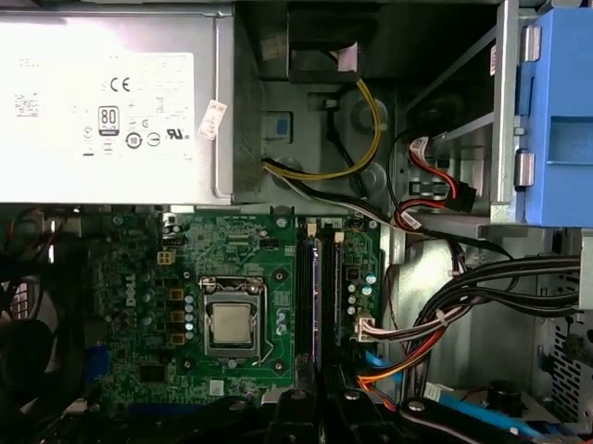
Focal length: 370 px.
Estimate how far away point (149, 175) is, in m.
0.15
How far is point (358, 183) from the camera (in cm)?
29.7
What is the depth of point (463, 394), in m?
0.30
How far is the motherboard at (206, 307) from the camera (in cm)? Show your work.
True size ≈ 23.4 cm
Endpoints: (93, 314), (379, 297)
Size in pixels = √((379 - 93)² + (314 - 297)²) = 287 px
Depth = focal length · true size / size in pixels = 370 · 23.4 / 287 = 30.2 cm
